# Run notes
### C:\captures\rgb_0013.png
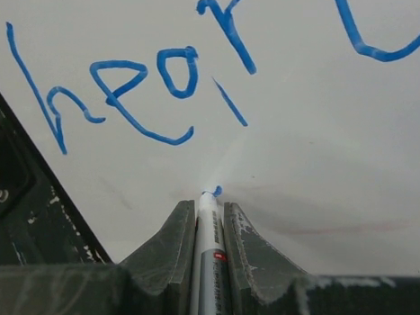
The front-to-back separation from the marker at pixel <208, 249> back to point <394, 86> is 24 millimetres.
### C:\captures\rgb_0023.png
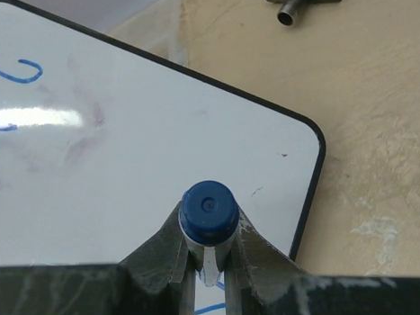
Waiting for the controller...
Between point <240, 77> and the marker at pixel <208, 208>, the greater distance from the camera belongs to point <240, 77>.
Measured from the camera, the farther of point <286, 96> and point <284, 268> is point <286, 96>.
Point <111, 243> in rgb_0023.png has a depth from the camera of 282 millimetres.
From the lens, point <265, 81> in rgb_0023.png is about 403 millimetres away.
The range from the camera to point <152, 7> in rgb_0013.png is 146 millimetres.
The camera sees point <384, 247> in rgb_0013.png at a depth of 172 millimetres.
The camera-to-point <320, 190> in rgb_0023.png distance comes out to 319 millimetres.
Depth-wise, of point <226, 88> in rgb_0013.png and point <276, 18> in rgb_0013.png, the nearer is point <276, 18> in rgb_0013.png.
